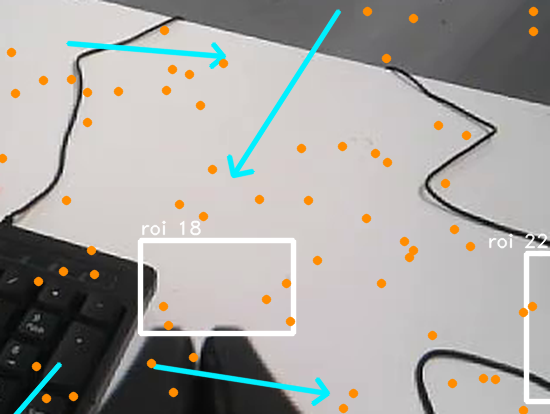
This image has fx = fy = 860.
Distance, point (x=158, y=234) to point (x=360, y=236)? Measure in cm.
11.2 centimetres
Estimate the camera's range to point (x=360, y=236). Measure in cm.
47.6 centimetres
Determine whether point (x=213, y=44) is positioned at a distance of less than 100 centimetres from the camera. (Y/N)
Y
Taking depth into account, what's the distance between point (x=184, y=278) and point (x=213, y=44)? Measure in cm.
28.5 centimetres
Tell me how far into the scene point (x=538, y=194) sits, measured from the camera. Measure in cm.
55.2 centimetres
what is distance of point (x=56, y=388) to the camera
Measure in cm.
31.3 centimetres
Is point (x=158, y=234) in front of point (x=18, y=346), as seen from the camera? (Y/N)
N
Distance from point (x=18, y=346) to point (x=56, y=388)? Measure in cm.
2.5 centimetres
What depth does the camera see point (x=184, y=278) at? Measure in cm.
41.5 centimetres
